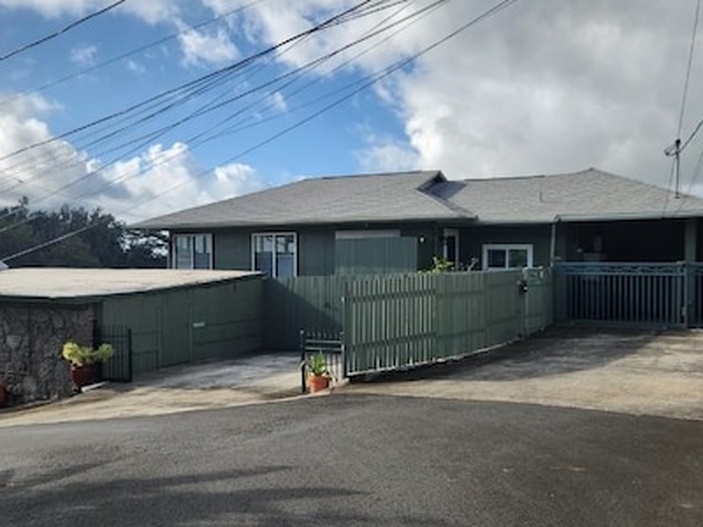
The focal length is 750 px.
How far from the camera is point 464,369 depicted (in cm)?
1417

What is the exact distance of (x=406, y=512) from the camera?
5.68 m

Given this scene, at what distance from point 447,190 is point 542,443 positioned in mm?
18706

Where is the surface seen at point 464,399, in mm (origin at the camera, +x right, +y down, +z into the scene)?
(1685, 2024, 11008)

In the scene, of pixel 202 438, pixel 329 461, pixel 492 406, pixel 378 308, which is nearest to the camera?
pixel 329 461

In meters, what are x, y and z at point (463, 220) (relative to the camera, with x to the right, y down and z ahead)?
(3.20, -1.22, 21.42)

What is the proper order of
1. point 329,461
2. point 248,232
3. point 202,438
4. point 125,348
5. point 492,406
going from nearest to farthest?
point 329,461
point 202,438
point 492,406
point 125,348
point 248,232

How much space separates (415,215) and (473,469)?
14907 millimetres

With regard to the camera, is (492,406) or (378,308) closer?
(492,406)

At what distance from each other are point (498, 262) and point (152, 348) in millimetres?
10800

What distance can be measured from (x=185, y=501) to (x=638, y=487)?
3840 mm

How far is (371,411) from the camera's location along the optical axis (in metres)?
10.0

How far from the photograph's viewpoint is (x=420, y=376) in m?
13.6

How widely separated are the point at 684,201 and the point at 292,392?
13.1 metres

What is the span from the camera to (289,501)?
19.5ft

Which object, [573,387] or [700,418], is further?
[573,387]

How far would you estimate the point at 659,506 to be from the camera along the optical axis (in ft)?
19.1

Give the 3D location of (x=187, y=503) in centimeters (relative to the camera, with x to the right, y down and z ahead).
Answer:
(-131, 193, 600)

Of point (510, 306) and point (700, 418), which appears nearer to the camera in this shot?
point (700, 418)

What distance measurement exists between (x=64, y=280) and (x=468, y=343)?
38.1ft

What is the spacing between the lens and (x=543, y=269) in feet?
67.2

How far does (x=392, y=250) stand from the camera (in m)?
21.4

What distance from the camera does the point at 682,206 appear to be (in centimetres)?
1999
